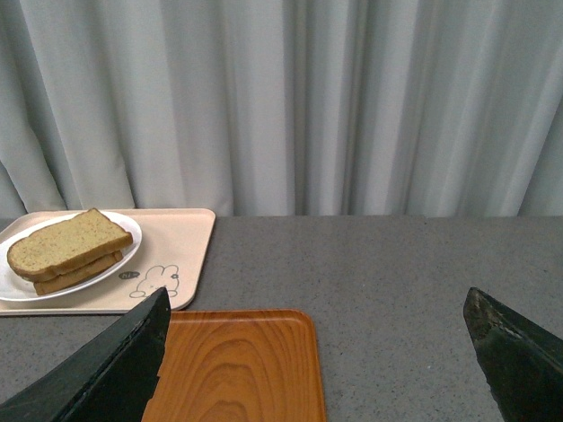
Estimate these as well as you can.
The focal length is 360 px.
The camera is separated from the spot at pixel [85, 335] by 44.8 centimetres.
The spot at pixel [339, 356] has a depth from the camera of 41.7 centimetres.
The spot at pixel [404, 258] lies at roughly 58.7 centimetres from the camera.
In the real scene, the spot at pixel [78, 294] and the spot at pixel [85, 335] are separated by 8.5 centimetres, point to point.
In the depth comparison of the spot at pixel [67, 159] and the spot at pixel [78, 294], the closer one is the spot at pixel [78, 294].
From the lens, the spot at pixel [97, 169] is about 64.4 centimetres away.
